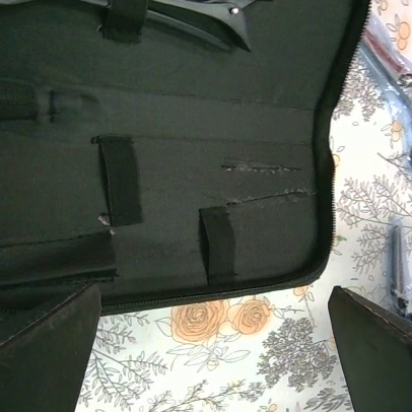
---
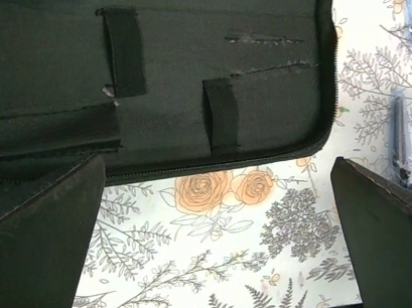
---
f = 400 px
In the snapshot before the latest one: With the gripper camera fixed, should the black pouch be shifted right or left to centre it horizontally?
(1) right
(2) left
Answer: (1)
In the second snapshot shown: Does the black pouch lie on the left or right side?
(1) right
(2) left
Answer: (2)
